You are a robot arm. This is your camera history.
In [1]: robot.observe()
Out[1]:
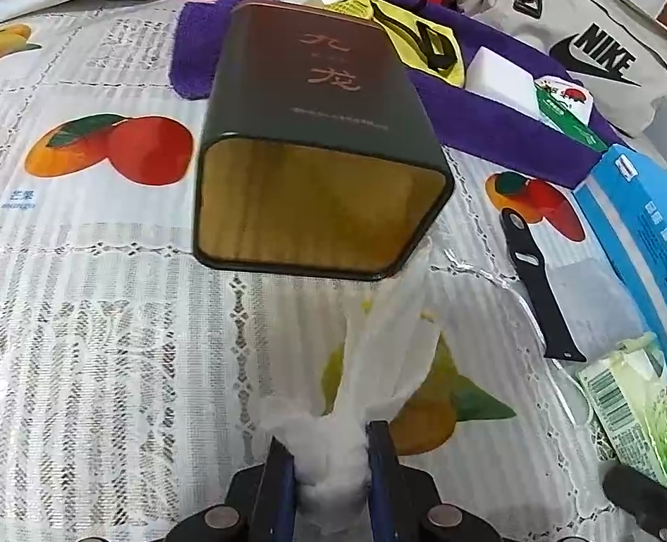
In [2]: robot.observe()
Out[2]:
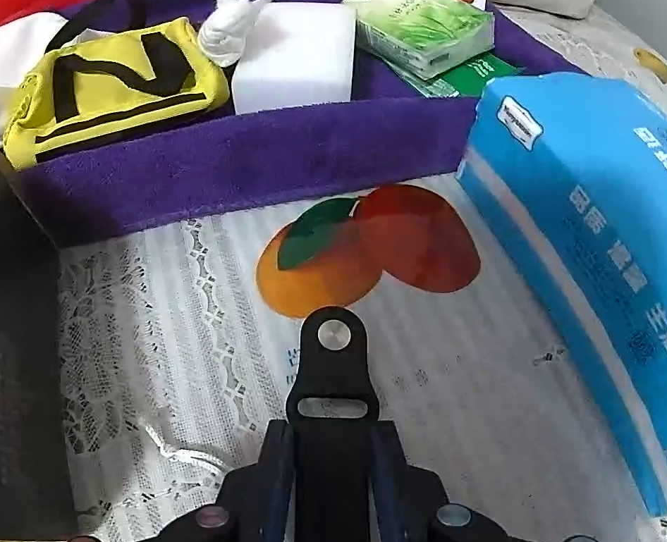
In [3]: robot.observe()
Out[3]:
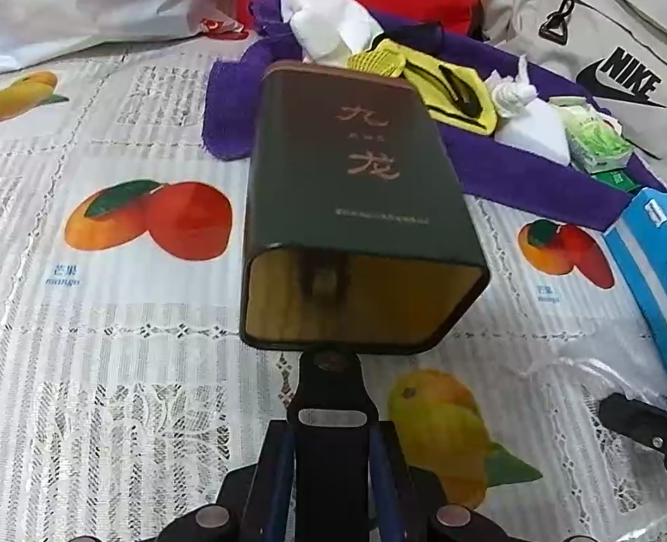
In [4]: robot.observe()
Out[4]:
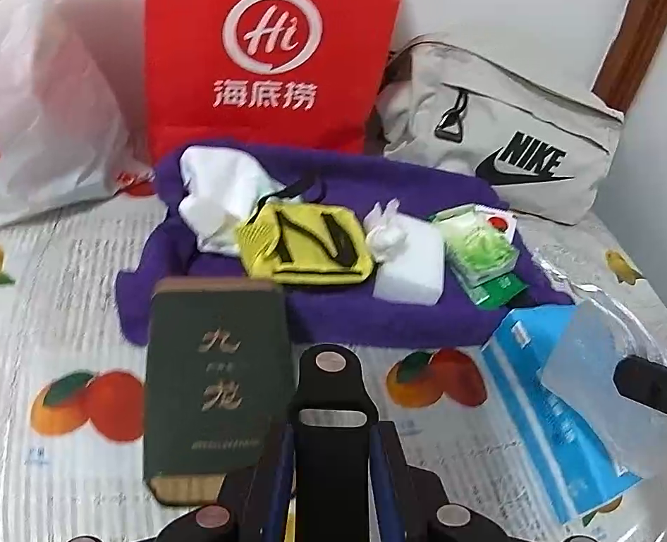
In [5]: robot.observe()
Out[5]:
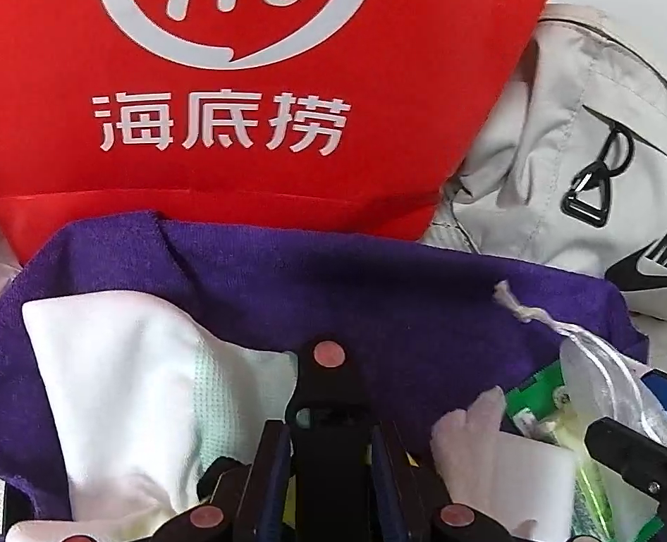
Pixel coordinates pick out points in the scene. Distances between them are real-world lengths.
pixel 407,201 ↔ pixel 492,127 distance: 0.08 m
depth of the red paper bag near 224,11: 0.12 m
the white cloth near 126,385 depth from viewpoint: 0.13 m
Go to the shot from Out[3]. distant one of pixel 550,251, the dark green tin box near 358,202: pixel 550,251
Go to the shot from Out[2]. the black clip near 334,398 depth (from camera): 0.13 m
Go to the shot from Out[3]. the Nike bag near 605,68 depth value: 0.37 m
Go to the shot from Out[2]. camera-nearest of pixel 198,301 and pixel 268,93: pixel 198,301
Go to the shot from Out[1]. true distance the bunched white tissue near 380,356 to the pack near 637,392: 0.12 m
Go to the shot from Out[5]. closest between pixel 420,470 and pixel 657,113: pixel 420,470
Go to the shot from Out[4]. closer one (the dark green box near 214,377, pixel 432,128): the dark green box near 214,377
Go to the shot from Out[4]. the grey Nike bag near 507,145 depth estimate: 0.46 m
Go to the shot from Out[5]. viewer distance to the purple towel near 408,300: 0.23 m
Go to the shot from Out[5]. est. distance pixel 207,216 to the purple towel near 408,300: 0.11 m
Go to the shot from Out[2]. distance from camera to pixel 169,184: 0.15 m
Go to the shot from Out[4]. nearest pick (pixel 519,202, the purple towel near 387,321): the purple towel near 387,321
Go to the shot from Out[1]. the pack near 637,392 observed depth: 0.15 m
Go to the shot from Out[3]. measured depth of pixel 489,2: 0.39 m
